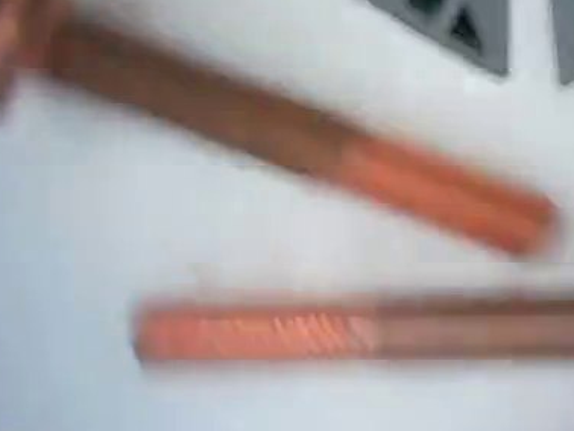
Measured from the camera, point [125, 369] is 21 centimetres away.
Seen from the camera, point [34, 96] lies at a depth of 24 centimetres.
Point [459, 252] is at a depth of 21 centimetres.
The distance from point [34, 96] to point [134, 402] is 11 centimetres.
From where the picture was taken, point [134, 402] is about 20 centimetres away.
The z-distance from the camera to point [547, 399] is 19 centimetres.
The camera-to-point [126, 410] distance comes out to 20 centimetres.
